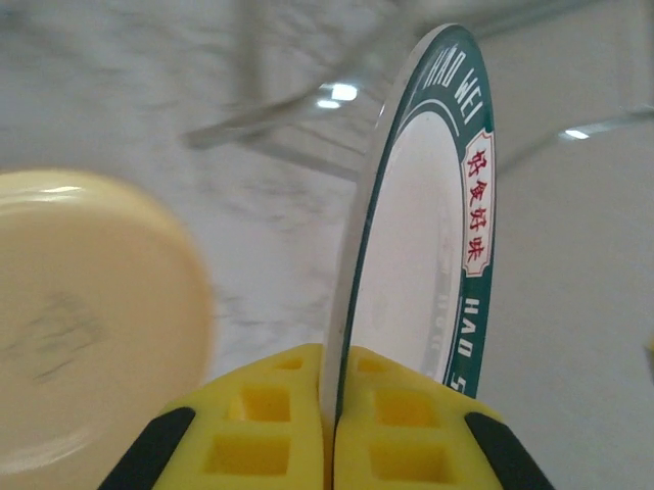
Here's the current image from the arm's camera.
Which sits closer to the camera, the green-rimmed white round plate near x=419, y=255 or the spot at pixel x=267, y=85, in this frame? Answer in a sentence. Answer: The nearer to the camera, of the green-rimmed white round plate near x=419, y=255 and the spot at pixel x=267, y=85, is the green-rimmed white round plate near x=419, y=255.
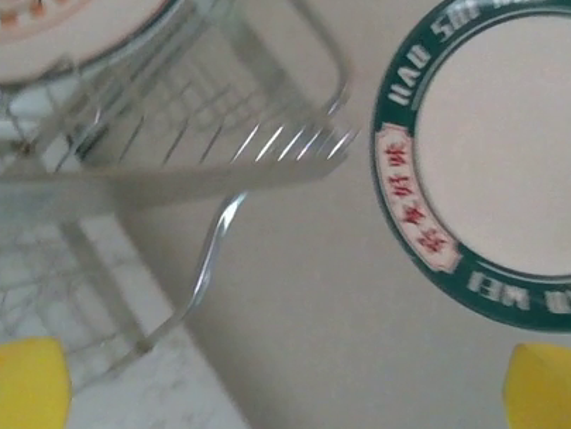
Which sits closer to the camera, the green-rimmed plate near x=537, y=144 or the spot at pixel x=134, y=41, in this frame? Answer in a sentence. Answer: The nearer to the camera, of the green-rimmed plate near x=537, y=144 and the spot at pixel x=134, y=41, is the spot at pixel x=134, y=41.
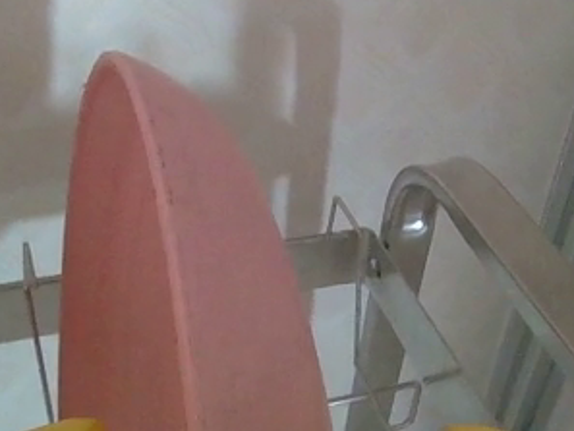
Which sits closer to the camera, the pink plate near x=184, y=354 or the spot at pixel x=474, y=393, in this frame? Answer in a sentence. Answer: The nearer to the camera, of the pink plate near x=184, y=354 and the spot at pixel x=474, y=393, is the pink plate near x=184, y=354.
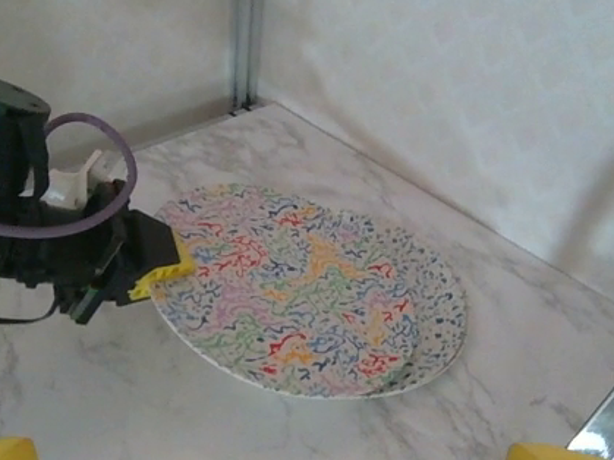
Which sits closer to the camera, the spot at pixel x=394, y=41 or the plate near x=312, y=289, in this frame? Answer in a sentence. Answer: The nearer to the camera, of the spot at pixel x=394, y=41 and the plate near x=312, y=289, is the plate near x=312, y=289.
